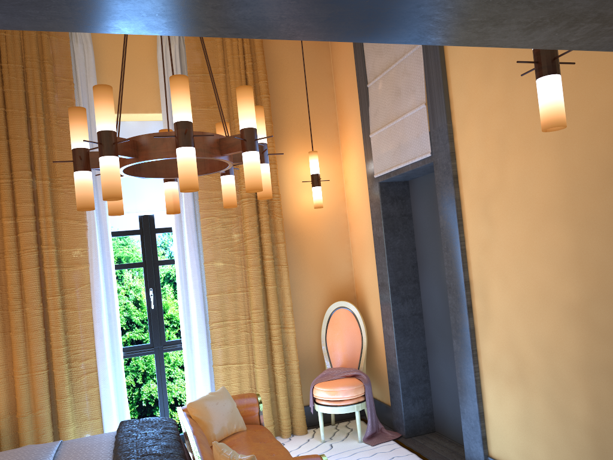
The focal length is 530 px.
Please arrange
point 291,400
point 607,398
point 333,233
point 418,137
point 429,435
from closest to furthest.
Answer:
point 607,398
point 418,137
point 429,435
point 291,400
point 333,233

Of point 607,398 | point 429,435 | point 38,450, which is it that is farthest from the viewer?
point 429,435

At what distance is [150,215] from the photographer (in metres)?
4.92

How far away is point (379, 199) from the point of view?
4498 millimetres

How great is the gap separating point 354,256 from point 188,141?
3.01 metres

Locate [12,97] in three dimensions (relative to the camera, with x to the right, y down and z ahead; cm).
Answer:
(-232, -114, 419)

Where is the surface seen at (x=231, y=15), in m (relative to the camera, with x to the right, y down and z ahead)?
(-0.15, -0.47, 1.10)

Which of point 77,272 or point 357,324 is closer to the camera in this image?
point 77,272

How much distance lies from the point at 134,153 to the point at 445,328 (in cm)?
279

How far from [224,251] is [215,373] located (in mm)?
1067

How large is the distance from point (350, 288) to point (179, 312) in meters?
1.66

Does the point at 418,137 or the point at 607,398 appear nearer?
the point at 607,398

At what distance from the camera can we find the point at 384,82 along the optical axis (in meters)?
4.25

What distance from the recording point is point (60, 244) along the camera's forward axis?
4.29 meters

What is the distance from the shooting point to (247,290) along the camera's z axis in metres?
4.77

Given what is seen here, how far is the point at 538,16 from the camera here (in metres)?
1.26

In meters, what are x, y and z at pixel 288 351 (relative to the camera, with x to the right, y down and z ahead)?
(-0.17, 1.01, 4.82)

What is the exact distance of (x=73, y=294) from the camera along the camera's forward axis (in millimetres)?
4300

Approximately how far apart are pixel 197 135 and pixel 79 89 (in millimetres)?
2525

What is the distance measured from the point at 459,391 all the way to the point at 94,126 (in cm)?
356

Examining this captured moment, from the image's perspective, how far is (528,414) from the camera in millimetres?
3050

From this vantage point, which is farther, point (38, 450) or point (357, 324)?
point (357, 324)

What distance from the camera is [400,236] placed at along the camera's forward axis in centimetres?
453
